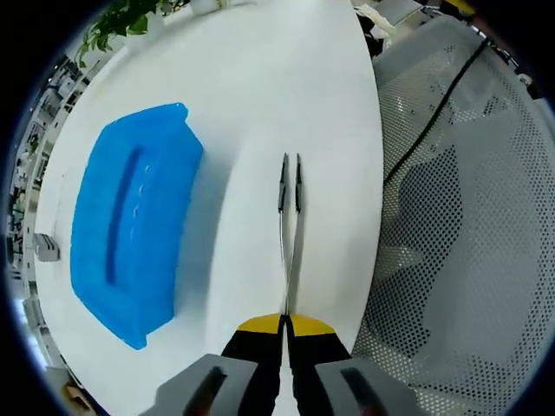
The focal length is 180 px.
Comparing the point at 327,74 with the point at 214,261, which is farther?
the point at 327,74

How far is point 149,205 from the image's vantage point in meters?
0.081

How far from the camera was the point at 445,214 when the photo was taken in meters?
0.108

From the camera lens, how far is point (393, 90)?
0.146 meters

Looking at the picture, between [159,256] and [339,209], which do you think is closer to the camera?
[159,256]

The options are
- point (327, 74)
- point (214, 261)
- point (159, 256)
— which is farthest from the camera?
point (327, 74)

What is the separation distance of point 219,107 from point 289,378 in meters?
0.253

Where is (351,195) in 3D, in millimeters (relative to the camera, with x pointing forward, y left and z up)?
(131, -48, 22)

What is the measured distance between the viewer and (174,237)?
11.6 centimetres

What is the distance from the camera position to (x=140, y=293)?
74 millimetres

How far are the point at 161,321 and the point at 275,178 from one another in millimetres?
140

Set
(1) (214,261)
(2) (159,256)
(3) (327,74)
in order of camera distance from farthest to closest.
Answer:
(3) (327,74) > (1) (214,261) > (2) (159,256)

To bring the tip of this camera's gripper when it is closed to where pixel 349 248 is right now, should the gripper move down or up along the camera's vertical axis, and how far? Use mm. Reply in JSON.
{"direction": "up", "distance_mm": 41}

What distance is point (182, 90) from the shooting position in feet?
0.485

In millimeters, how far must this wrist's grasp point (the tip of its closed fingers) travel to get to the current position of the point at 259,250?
48

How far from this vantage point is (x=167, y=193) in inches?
3.87

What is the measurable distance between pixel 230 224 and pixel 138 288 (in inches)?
3.11

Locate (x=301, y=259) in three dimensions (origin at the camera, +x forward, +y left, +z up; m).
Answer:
(0.125, -0.009, -0.024)

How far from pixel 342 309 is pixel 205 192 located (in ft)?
0.452

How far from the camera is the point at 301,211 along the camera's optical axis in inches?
5.09

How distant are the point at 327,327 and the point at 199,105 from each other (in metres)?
0.218

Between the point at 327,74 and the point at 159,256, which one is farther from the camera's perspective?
the point at 327,74

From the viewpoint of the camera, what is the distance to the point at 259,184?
13.2cm

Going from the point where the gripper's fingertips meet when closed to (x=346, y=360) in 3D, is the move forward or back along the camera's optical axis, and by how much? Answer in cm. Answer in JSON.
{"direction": "back", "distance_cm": 6.1}

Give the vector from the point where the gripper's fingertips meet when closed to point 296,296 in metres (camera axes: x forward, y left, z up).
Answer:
(0.007, -0.002, 0.007)

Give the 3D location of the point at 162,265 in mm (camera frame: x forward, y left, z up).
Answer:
(101, 86, -28)
